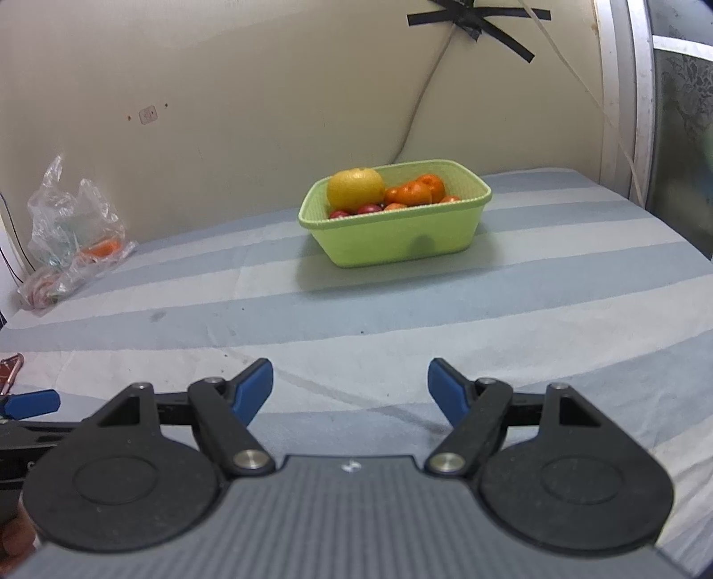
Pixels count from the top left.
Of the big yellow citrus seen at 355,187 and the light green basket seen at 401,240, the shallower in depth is the light green basket.
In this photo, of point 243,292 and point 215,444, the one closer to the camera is point 215,444.
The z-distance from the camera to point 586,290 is 8 in.
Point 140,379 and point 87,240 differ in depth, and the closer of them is point 140,379.
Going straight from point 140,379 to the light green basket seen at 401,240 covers 10 in.
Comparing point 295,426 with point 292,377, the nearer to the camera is point 295,426.
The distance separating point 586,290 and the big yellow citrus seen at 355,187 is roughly 10 in.
